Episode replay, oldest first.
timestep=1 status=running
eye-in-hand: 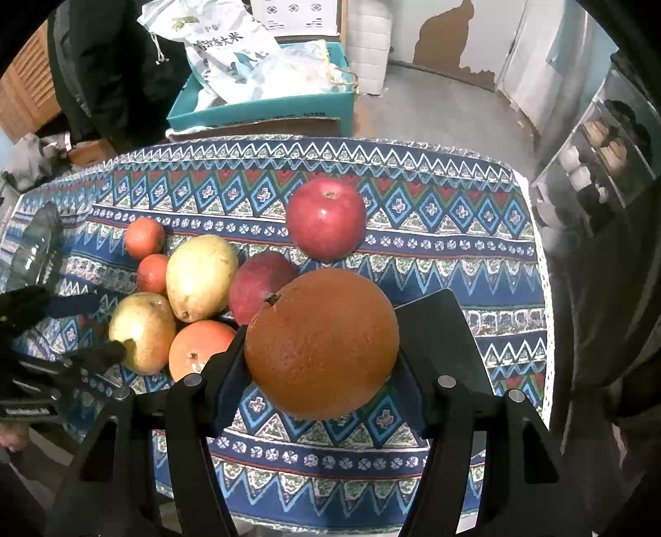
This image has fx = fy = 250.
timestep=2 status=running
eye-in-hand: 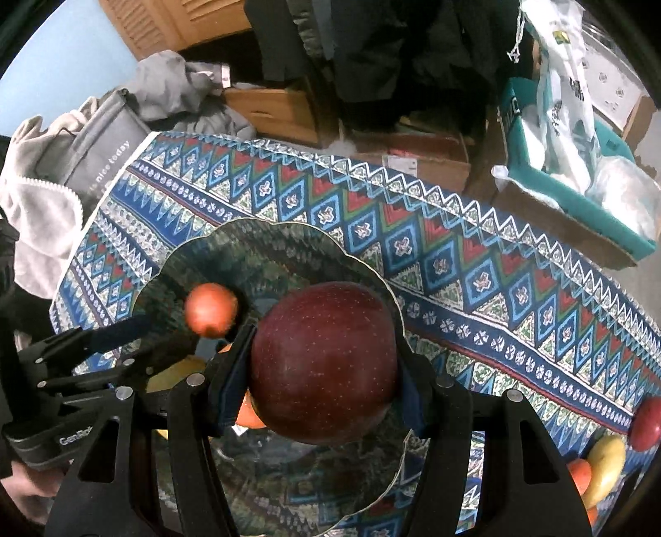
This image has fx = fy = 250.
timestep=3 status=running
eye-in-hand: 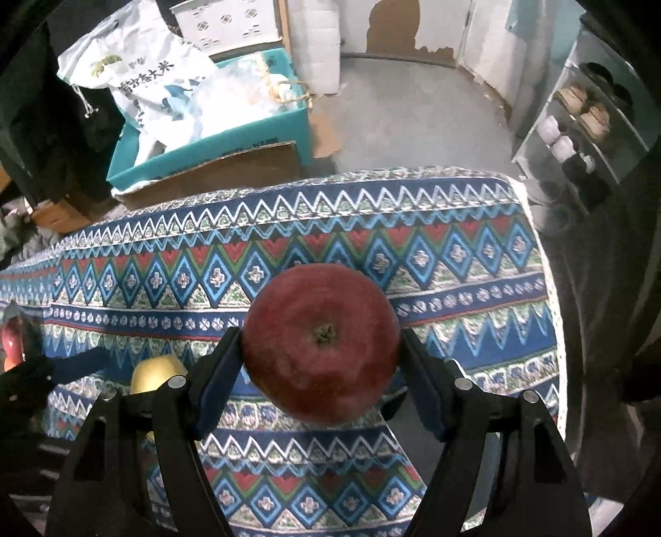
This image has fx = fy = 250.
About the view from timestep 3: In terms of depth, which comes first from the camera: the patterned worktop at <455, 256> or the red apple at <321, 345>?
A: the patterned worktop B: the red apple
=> B
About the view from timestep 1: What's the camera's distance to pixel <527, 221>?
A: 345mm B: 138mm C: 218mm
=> C
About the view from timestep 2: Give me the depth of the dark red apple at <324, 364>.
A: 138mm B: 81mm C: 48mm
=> B
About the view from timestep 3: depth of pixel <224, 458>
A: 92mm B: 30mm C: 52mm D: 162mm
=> D
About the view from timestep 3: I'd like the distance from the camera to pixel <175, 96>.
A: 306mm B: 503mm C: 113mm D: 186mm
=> A
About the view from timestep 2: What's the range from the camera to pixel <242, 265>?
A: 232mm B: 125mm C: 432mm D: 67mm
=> A
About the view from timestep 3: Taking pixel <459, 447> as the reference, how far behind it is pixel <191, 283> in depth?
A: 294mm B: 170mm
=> B
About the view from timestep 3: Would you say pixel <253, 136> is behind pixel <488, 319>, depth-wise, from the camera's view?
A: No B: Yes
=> B
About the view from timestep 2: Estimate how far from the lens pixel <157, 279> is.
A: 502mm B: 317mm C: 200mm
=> C
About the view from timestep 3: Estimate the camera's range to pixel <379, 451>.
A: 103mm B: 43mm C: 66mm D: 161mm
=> D
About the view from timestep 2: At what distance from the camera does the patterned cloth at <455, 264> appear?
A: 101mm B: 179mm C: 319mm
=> B
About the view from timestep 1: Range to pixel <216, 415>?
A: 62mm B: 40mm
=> A
